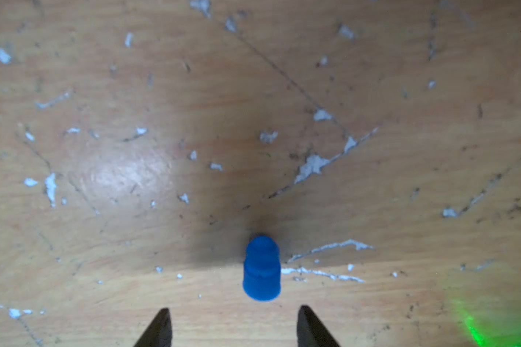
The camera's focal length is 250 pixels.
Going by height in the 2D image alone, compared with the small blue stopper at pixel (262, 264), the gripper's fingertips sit lower.
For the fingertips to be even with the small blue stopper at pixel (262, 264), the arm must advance 8 millimeters.
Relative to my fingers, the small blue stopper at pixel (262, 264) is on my right.
